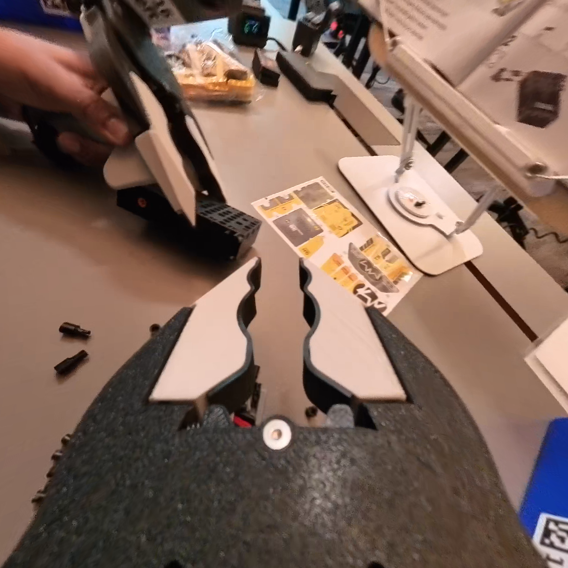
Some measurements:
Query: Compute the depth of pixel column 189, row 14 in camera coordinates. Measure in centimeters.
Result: 18.0
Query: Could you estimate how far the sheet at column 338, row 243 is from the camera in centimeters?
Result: 28.6
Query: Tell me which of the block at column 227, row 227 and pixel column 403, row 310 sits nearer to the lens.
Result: block at column 227, row 227
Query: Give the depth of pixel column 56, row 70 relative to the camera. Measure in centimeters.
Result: 16.1
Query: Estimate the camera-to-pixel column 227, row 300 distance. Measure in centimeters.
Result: 9.8
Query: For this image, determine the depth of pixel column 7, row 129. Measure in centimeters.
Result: 22.6
